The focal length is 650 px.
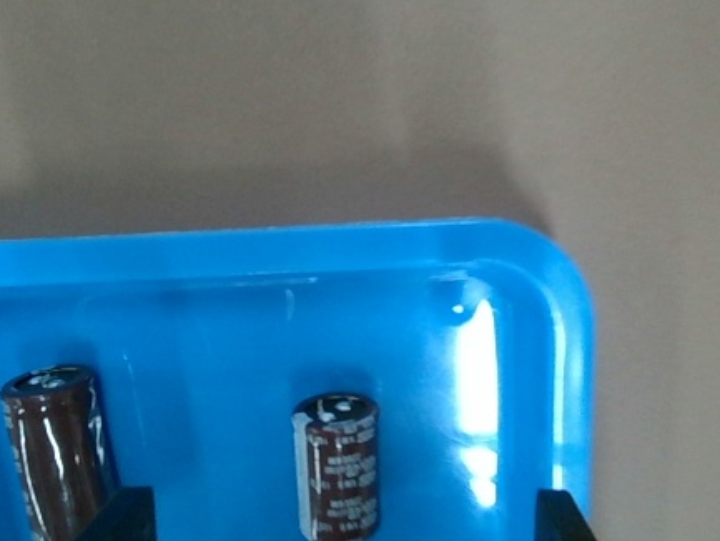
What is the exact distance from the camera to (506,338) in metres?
0.230

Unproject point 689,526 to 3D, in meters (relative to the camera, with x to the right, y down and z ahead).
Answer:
(0.131, 0.102, 0.247)

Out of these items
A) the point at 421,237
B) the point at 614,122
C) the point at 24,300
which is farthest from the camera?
the point at 24,300

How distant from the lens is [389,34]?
213 millimetres

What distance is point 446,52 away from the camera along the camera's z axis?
0.213 m

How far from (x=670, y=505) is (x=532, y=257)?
13.0 cm

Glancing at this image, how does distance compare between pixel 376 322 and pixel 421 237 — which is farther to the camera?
pixel 376 322

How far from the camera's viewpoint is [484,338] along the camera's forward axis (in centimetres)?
23.2

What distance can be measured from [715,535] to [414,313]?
0.152m

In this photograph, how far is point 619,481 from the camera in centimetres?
24.4

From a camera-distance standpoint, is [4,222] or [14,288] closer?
[14,288]

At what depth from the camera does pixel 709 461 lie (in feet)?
0.790

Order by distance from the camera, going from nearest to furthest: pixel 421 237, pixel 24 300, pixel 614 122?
1. pixel 421 237
2. pixel 614 122
3. pixel 24 300

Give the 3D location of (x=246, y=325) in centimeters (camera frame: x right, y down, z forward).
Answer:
(-4.1, 2.0, 23.5)

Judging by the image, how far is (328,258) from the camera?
0.649ft

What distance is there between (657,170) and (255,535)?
0.204 meters

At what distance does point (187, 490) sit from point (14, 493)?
6.8 centimetres

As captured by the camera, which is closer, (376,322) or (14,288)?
(14,288)

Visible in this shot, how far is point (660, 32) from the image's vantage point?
209mm

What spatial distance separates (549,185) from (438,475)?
11.6cm

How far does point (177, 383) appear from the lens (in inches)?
9.50

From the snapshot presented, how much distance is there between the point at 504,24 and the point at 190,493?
206 millimetres

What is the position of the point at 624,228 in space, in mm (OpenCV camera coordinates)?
(93, -15, 223)
